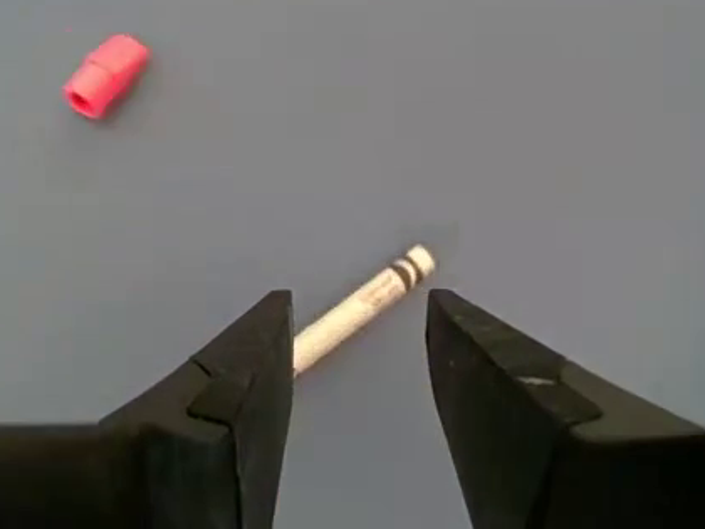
- the pink stub actual length: 2.6 centimetres.
- distance from camera to the pink stub: 15.0 centimetres.
